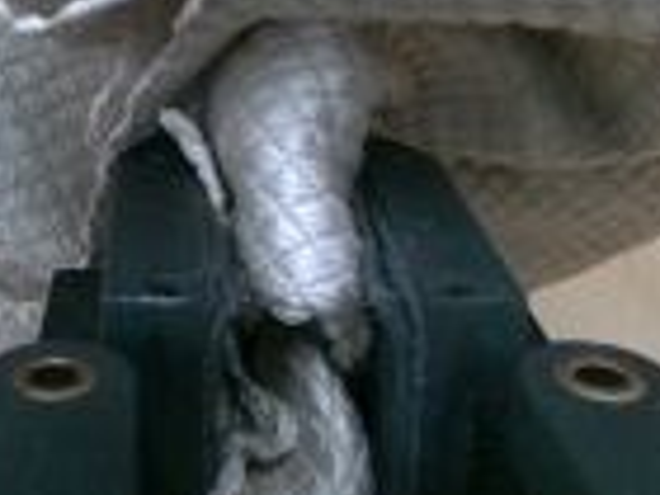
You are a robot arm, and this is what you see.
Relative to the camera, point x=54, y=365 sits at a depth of 7.0 cm.
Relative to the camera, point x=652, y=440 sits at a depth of 6.8 cm.
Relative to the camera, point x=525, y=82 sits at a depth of 9.3 cm.
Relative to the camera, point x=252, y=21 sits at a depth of 8.6 cm.
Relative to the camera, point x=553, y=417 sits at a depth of 6.9 cm.
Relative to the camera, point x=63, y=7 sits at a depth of 9.3 cm.
